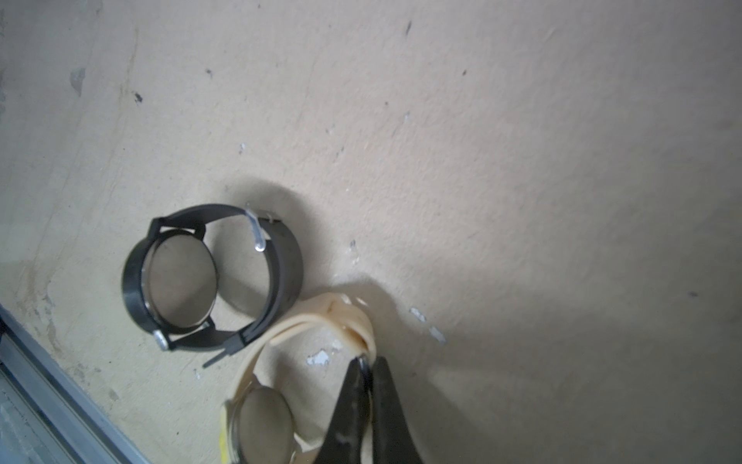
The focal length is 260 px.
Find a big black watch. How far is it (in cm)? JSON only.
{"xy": [171, 276], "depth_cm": 10.7}
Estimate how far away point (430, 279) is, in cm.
9.9
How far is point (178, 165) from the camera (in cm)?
14.0
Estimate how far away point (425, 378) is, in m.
0.101
